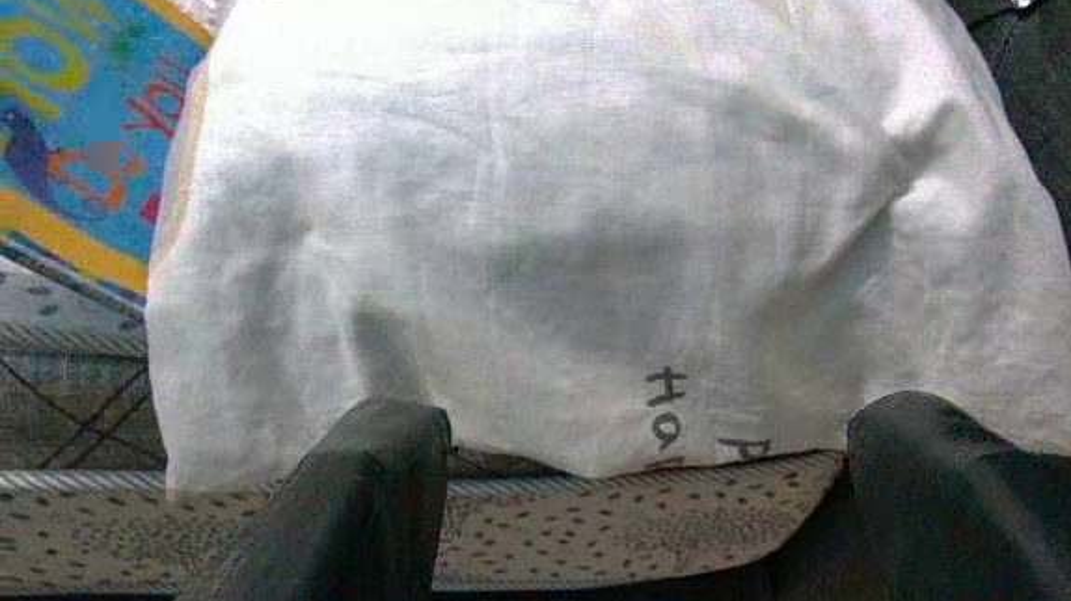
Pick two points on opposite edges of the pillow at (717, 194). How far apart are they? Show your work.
Physical span ≈ 31.8 cm
Edges: (161, 217), (1038, 182)
Apparent span = √((1038 - 161)² + (217 - 182)²) = 878 px
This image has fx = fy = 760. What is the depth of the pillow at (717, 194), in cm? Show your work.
Distance from the camera = focal length · physical span / apparent span = 760 · 31.8 / 878 = 27.5 cm
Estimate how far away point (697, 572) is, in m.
0.511
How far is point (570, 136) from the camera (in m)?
0.253
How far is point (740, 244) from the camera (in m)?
0.270
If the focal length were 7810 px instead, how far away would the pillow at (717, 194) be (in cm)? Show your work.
Distance from the camera = focal length · physical span / apparent span = 7810 · 31.8 / 878 = 282.9 cm
